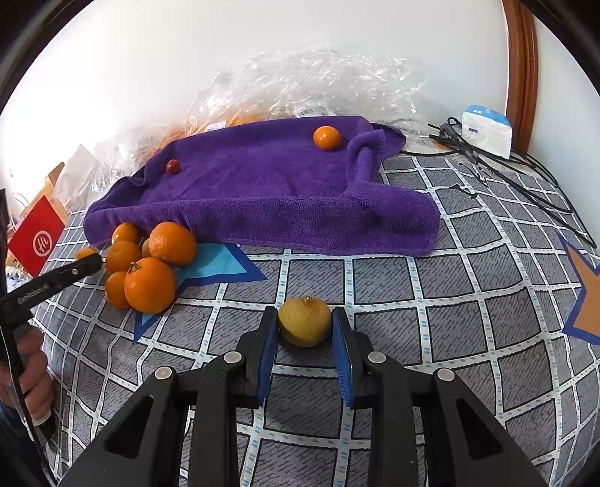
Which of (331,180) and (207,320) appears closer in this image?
(207,320)

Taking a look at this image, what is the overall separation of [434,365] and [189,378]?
0.11m

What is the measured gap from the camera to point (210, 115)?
364mm

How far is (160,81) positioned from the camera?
35.0cm

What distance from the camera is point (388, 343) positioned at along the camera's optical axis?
111 millimetres

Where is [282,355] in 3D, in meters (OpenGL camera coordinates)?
(-0.012, -0.054, -0.115)

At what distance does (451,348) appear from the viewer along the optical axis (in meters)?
0.10

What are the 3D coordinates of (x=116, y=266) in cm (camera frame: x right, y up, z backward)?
(-16.7, -1.1, -15.4)

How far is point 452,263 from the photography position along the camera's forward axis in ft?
0.44

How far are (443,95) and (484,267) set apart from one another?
1.389ft

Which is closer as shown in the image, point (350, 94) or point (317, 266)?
point (317, 266)

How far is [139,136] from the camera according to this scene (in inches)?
13.31

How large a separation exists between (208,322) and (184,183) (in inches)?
8.30

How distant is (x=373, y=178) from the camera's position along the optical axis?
170 mm

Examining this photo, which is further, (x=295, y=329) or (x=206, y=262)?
(x=206, y=262)

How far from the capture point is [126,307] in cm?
14.4

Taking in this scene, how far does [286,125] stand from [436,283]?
0.28 meters

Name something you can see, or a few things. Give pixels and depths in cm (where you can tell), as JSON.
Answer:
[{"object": "grey checked cloth", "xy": [469, 300], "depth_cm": 11.3}, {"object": "yellow-brown round fruit", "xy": [305, 322], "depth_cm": 10.4}, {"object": "red box", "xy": [36, 236]}]
